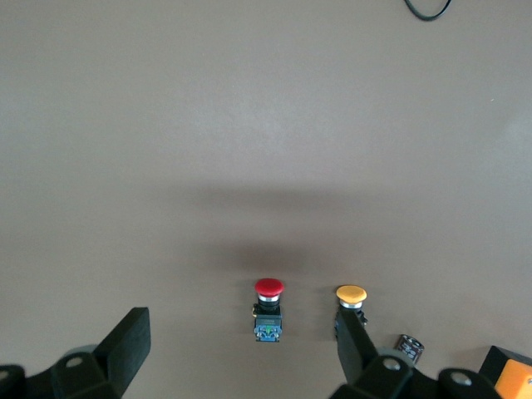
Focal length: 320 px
Q1. Horizontally in the photo, is the path from the yellow button near column 352, row 294 to the red-capped button near column 267, row 287 to the right or to the left?
A1. Left.

Q2. Does forward motion of 20 cm put the gripper's fingertips on the far side of the point level with the red-capped button near column 267, row 287?
A2. Nope.

